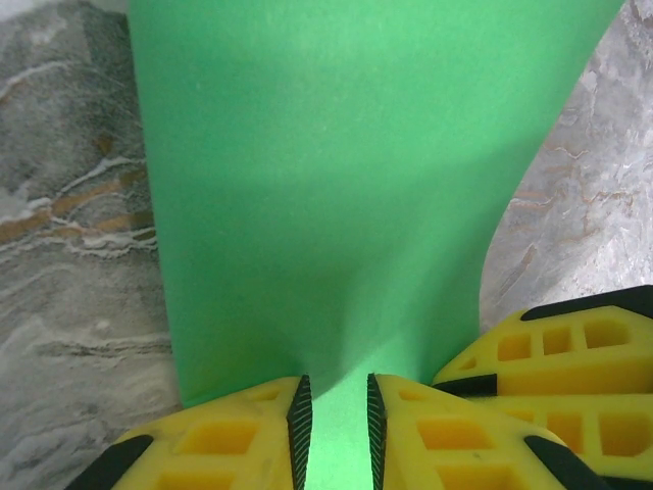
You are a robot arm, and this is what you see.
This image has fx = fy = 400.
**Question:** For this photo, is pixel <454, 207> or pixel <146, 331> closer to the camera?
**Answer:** pixel <146, 331>

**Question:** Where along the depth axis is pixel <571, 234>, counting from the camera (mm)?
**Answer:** 165

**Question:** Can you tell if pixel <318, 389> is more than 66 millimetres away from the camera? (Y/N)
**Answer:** Y

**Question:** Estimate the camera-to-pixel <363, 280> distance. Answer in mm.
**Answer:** 96

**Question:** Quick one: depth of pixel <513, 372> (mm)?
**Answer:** 110

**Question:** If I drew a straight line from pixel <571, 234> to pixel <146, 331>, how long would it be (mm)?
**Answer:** 165

